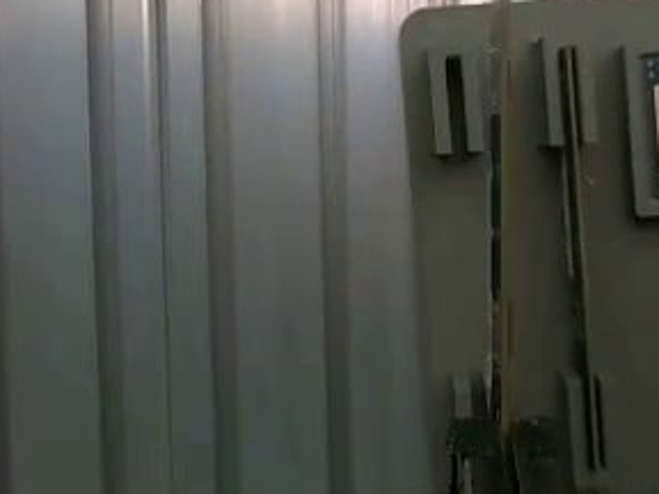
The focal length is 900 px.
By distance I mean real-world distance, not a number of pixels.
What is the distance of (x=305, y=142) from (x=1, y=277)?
115 millimetres

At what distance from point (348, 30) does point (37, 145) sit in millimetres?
114

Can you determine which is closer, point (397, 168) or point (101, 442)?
point (397, 168)

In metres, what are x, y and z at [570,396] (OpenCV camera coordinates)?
(0.079, 0.049, 0.292)

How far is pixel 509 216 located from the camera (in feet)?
0.981

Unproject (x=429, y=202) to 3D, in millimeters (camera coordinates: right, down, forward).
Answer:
(34, -15, 303)

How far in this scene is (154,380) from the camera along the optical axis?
1.077 feet

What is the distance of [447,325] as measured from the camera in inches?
12.06

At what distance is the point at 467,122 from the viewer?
285 mm

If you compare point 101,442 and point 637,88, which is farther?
point 101,442

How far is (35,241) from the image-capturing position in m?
0.326

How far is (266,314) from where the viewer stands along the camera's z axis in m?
0.321

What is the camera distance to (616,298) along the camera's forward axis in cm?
29.8

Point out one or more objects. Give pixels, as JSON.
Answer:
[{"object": "ram", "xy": [497, 287]}]

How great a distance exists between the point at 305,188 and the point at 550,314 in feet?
0.308

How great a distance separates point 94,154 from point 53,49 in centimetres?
3.9

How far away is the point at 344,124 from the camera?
31.1 cm

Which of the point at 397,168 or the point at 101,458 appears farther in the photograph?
the point at 101,458
